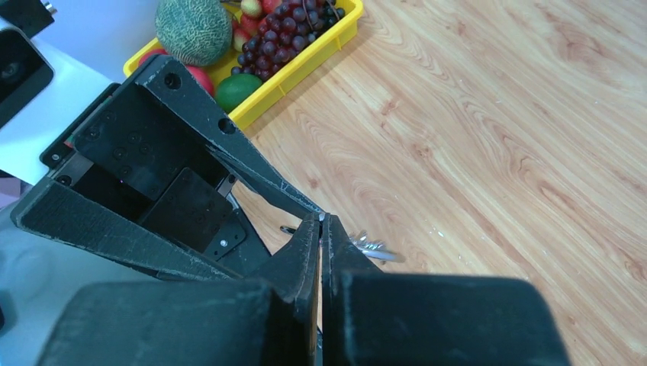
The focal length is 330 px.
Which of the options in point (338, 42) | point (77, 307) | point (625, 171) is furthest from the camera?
point (338, 42)

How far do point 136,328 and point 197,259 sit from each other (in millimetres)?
133

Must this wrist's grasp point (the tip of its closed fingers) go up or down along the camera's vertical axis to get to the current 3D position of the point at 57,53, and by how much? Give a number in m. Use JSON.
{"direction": "up", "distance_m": 0.073}

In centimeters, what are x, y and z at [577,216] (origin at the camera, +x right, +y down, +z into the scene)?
(33.4, 4.6, 42.1)

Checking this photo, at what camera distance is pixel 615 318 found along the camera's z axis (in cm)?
38.3

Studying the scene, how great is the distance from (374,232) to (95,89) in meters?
0.387

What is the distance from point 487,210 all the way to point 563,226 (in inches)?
3.63

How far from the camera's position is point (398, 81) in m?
0.530

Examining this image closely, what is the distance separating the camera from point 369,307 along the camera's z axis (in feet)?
0.106

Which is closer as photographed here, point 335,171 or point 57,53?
point 57,53

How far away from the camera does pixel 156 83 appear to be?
0.482ft

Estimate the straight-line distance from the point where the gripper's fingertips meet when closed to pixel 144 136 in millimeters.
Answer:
90

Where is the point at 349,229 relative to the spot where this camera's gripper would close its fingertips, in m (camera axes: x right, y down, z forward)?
(0.049, 0.053, 0.329)

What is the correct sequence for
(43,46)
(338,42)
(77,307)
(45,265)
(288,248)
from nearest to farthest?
(77,307), (288,248), (43,46), (338,42), (45,265)

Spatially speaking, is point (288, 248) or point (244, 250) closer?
point (288, 248)

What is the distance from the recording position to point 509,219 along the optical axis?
43.7 cm

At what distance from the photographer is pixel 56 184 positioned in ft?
0.422

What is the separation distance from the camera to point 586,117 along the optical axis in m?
0.454

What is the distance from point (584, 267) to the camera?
0.404m

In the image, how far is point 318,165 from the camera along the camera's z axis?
518 mm

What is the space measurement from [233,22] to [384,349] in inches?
25.38

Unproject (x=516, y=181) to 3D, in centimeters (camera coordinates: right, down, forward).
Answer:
(27.2, 0.1, 44.9)

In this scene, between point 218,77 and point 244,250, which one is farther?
point 218,77

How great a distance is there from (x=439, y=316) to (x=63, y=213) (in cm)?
15.1

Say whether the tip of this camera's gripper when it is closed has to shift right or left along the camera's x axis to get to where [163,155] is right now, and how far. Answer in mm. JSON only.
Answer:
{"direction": "left", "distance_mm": 75}

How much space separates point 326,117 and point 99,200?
41.5cm

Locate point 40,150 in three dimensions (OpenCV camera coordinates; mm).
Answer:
(-120, -13, 139)
